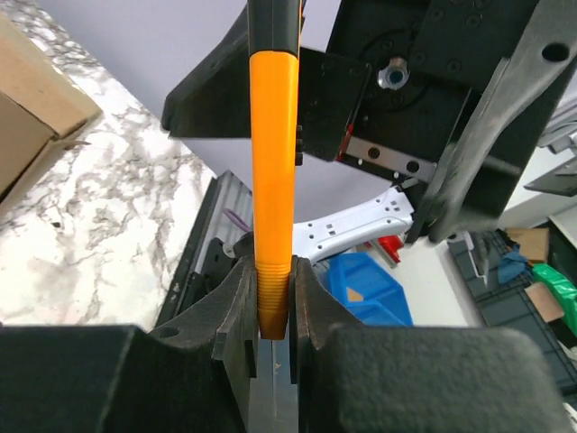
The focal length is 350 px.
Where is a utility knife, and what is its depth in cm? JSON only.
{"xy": [272, 162], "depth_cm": 11.3}
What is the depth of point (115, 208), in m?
0.477
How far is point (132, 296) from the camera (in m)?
0.431
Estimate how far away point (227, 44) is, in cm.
13.6
